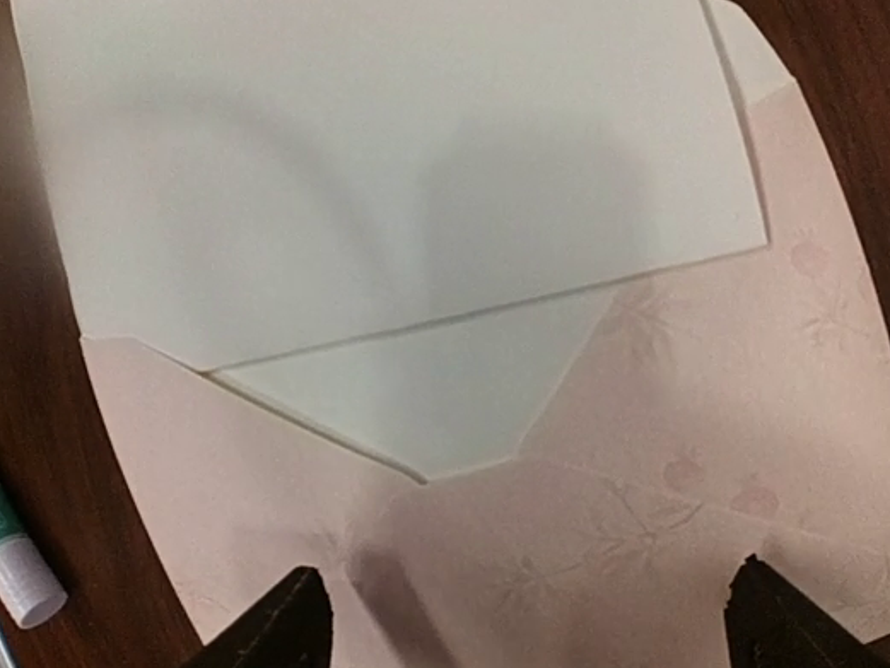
Prompt: please estimate depth for the paper seen at 556,578
Roughly is fine. Say it as you would aloud.
Response: ten centimetres

